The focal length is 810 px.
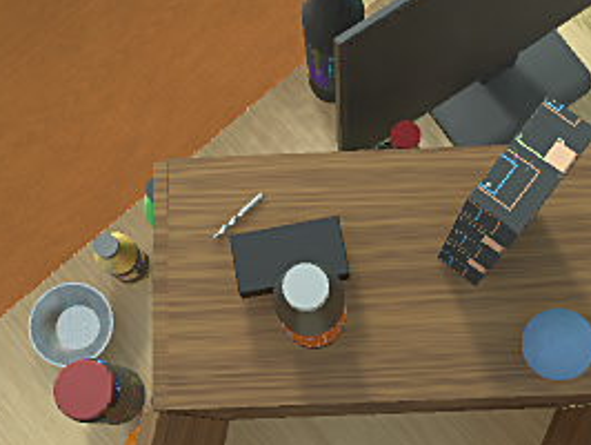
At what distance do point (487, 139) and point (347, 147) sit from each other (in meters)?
0.25

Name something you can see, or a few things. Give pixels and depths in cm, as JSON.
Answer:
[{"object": "ball", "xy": [558, 343], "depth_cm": 59.5}, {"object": "bowl", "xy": [69, 323], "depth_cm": 109.1}, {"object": "bottle", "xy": [121, 259], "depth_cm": 100.5}]

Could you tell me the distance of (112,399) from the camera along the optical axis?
3.031ft

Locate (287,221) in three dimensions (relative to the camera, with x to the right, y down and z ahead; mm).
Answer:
(-7, -1, 691)

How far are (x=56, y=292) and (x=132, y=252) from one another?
0.461 ft

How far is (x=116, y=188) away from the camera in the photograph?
1.73m

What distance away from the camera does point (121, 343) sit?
1.08 meters

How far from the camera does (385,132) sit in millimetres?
1015

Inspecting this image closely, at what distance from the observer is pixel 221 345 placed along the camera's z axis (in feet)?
2.19

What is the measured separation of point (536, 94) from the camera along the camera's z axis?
112.8 centimetres

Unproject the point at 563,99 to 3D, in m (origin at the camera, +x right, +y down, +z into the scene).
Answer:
(0.372, -0.171, 1.124)

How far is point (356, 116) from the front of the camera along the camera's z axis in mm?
902

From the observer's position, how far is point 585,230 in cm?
67.3
